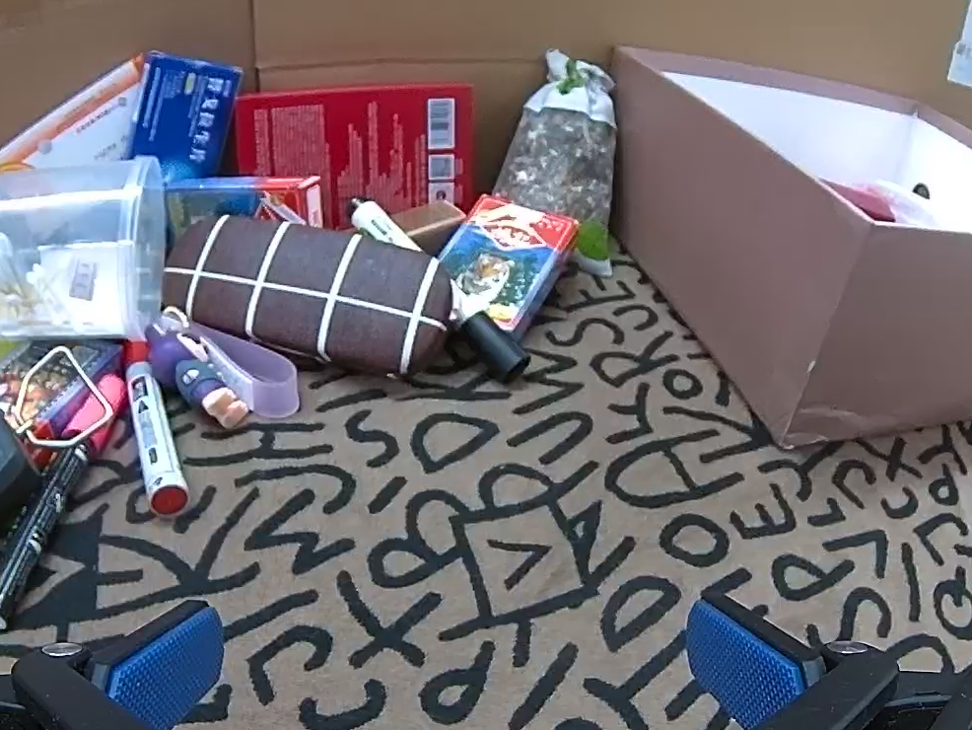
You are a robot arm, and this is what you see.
Measure how far the brown checked pouch @ (348, 299) and the box @ (397, 147) are from each other. In centimeters, please. Just the number.

13.0

Looking at the brown checked pouch @ (348, 299), how wide is it? In centimeters, please. Just the number.

6.0

What's the distance from my viewpoint to the box @ (397, 147)? In centimeters, please. Just the number.

40.6

The brown checked pouch @ (348, 299) or the marker @ (157, 450): which one is nearer the camera?

marker

